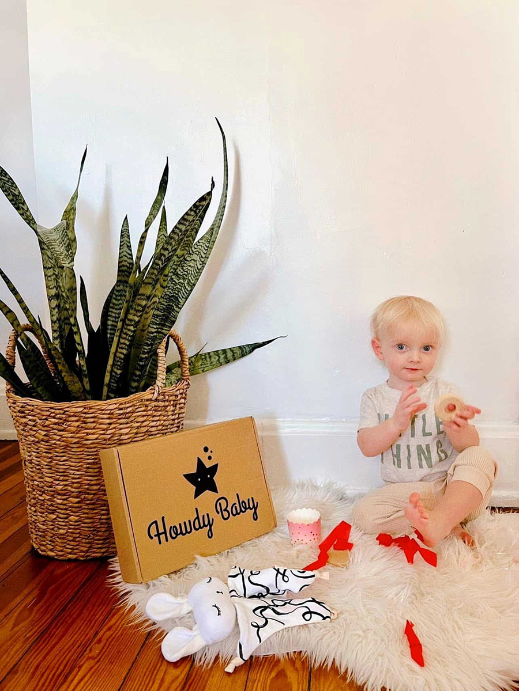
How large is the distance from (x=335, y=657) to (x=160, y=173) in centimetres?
130

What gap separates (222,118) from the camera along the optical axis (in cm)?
167

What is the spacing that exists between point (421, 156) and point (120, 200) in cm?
85

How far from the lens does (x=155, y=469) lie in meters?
1.29

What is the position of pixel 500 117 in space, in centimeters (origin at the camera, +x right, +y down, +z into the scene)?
(64, -60, 158)

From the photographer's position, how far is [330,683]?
961 mm

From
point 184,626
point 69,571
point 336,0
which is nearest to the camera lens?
point 184,626

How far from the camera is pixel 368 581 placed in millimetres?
1194

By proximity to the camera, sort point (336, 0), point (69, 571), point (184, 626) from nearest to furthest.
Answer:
point (184, 626) → point (69, 571) → point (336, 0)

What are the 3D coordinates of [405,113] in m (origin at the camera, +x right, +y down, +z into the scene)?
(0.39, -0.63, 1.61)

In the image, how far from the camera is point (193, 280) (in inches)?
58.3

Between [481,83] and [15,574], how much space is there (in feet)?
5.44

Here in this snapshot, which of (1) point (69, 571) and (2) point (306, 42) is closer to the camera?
(1) point (69, 571)

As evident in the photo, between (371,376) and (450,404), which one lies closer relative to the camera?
(450,404)

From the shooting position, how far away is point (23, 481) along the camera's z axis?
1901 mm

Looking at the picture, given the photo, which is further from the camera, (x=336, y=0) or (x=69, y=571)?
(x=336, y=0)

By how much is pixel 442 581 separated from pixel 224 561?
0.45 metres

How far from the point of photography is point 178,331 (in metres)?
1.76

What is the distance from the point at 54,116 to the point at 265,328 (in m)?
0.86

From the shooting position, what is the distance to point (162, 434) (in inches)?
55.3

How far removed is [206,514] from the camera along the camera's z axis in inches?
53.1

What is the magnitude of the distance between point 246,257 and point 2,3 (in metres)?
1.63

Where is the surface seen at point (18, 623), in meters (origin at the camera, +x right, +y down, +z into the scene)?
(-0.45, 0.52, 1.13)
